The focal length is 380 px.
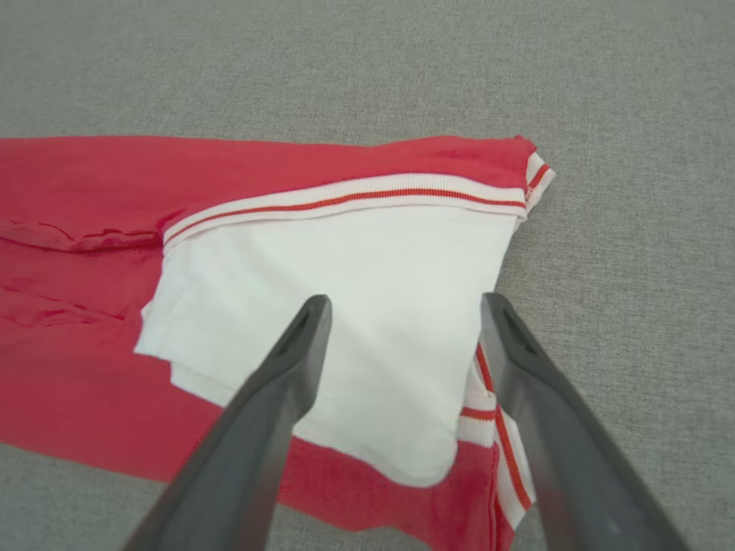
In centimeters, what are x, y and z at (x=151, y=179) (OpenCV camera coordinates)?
(-11.4, -5.1, 20.4)

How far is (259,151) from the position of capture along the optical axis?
0.20 metres

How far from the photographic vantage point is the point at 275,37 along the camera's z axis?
0.26 m

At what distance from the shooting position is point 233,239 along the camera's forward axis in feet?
0.54

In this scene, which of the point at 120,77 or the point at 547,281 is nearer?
the point at 547,281

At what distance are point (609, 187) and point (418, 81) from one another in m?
0.12

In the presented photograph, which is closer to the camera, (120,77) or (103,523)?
(103,523)

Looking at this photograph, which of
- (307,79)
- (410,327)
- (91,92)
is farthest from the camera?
(91,92)

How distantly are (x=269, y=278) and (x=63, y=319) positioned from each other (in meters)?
0.12

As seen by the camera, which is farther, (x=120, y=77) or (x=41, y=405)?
(x=120, y=77)

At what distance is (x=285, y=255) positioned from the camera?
161 mm

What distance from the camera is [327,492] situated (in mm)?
149

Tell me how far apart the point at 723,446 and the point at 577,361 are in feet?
0.21

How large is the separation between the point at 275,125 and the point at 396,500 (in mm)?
201

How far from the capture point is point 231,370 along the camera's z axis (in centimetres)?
14.4

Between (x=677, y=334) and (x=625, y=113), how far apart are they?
0.12m

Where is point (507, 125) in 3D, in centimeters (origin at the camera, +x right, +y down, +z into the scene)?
(7.7, -8.2, 20.3)

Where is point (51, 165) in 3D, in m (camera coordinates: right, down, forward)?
(-0.183, -0.064, 0.222)

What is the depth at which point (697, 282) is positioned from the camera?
159mm

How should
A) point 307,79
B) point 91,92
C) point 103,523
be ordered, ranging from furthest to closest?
point 91,92 > point 307,79 > point 103,523

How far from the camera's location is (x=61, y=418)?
178mm

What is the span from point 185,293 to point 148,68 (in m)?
0.20

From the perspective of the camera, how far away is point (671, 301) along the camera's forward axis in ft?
0.52
